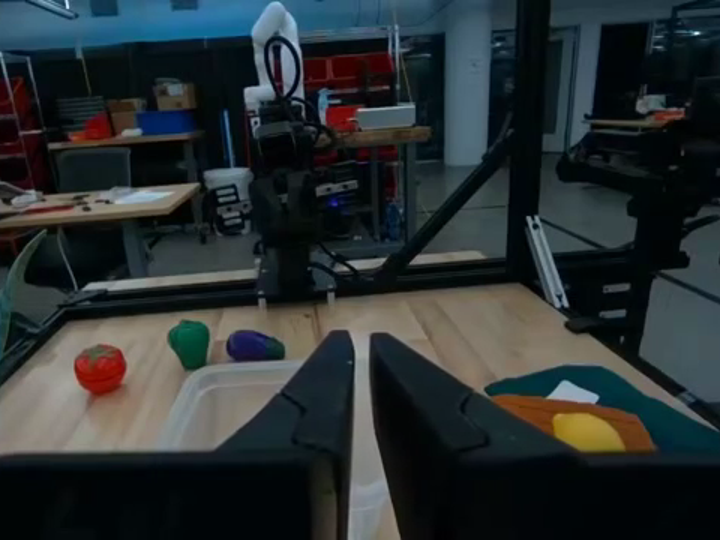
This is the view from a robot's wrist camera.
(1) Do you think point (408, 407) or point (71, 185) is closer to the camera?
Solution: Of point (408, 407) and point (71, 185), nearest the camera position is point (408, 407).
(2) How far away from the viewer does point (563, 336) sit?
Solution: The range from the camera to point (563, 336) is 0.64 m.
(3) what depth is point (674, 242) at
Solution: The picture puts point (674, 242) at a depth of 0.83 m.
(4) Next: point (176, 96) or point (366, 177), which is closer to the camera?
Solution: Between point (176, 96) and point (366, 177), the one more in the foreground is point (366, 177).
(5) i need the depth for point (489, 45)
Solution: The distance from the camera to point (489, 45) is 5.34 m.
